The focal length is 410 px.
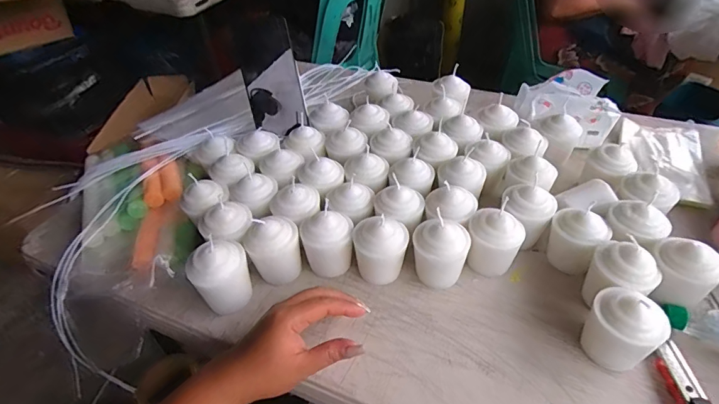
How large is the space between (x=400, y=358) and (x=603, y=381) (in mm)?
181

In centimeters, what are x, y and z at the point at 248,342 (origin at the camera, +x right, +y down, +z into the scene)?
(-9.7, 12.2, 36.0)

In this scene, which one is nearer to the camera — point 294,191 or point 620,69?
point 294,191

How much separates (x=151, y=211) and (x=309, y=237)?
0.232 m

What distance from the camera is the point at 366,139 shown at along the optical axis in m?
0.571

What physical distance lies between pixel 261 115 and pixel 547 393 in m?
0.483

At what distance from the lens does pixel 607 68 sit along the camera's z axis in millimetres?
1299

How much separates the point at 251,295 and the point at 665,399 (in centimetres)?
39.8

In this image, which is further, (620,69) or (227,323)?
(620,69)

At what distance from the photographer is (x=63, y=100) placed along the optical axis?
1.447 metres

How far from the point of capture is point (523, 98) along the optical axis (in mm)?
635

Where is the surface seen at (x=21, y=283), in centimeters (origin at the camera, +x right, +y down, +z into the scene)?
(-112.5, 27.0, 137.7)

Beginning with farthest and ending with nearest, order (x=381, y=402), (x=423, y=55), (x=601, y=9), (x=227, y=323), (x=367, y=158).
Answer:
(x=423, y=55) → (x=601, y=9) → (x=367, y=158) → (x=227, y=323) → (x=381, y=402)

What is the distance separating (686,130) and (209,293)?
2.252 ft

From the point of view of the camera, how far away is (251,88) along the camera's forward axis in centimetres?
57.7

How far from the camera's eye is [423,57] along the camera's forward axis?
189.9cm

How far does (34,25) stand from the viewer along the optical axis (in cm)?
134.8

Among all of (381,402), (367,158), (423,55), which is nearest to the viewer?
(381,402)

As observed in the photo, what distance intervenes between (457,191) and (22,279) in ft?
5.186

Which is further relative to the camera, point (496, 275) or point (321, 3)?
point (321, 3)

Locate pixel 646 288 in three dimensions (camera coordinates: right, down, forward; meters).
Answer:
(0.266, 0.081, 0.384)

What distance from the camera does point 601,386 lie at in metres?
0.368

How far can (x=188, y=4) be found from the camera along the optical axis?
1224 mm
